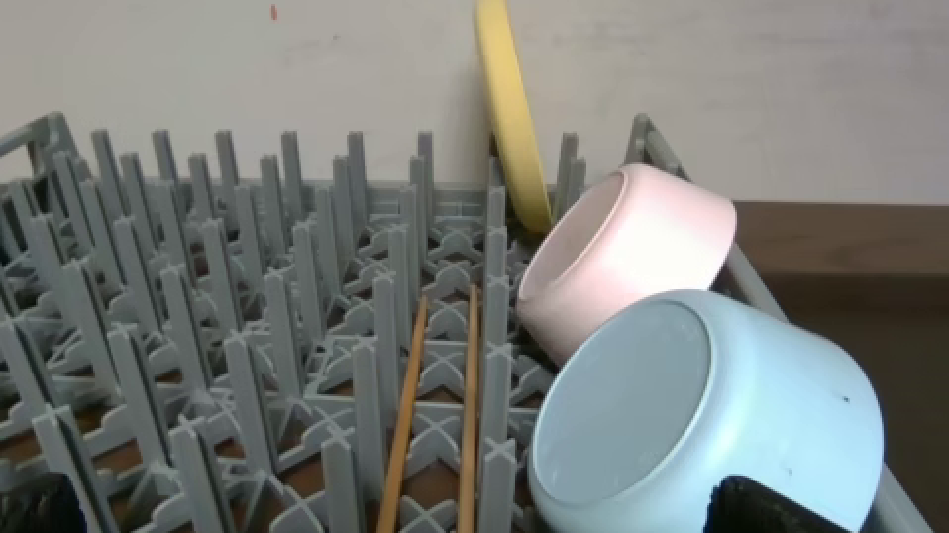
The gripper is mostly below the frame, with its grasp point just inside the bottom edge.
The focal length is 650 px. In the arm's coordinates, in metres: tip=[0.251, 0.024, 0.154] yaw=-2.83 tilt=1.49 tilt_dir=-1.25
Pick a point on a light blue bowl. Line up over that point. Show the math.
Light blue bowl: pixel (704, 393)
Going straight down, the gripper lands: below the picture
Error right in the picture ≈ 0.094 m
Error up in the picture ≈ 0.083 m
Picture right, in the arm's axes = (cos(yaw), sin(yaw)) = (cos(-2.83), sin(-2.83)) = (-0.952, -0.307)
Picture up, in the arm's axes = (-sin(yaw), cos(yaw)) = (0.307, -0.952)
Move = error right * picture right + error up * picture up = 0.094 * (-0.952, -0.307) + 0.083 * (0.307, -0.952) = (-0.064, -0.108) m
New position = tip + move = (0.251, 0.024) + (-0.064, -0.108) = (0.187, -0.084) m
Distance to move = sqrt((-0.064)^2 + (-0.108)^2) = 0.126 m
Already lined up (within 0.02 m)? 0.126 >= 0.02, so no
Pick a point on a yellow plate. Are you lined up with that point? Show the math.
Yellow plate: pixel (510, 109)
Going straight down, the gripper lands: below the picture
Error right in the picture ≈ 0.074 m
Error up in the picture ≈ 0.324 m
Picture right, in the arm's axes = (cos(yaw), sin(yaw)) = (cos(-2.83), sin(-2.83)) = (-0.952, -0.307)
Picture up, in the arm's axes = (-sin(yaw), cos(yaw)) = (0.307, -0.952)
Move = error right * picture right + error up * picture up = 0.074 * (-0.952, -0.307) + 0.324 * (0.307, -0.952) = (0.029, -0.331) m
New position = tip + move = (0.251, 0.024) + (0.029, -0.331) = (0.280, -0.307) m
Distance to move = sqrt(0.029^2 + (-0.331)^2) = 0.332 m
Lined up (within 0.02 m)? 0.332 >= 0.02, so no
